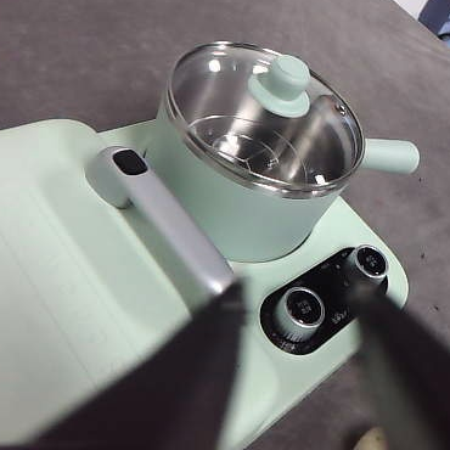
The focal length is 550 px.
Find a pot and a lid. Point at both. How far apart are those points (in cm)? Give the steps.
Pot: pixel (274, 163), depth ≈ 42.6 cm
Lid: pixel (274, 118), depth ≈ 42.5 cm
Difference across the image ≈ 3.5 cm
Depth difference = 42.6 - 42.5 = 0.1 cm
Distance = sqrt(difference across the image^2 + depth difference^2) = sqrt(3.5^2 + 0.1^2) = 3.5 cm
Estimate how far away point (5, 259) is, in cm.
31.5
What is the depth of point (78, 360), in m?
0.293
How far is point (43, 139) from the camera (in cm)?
38.4
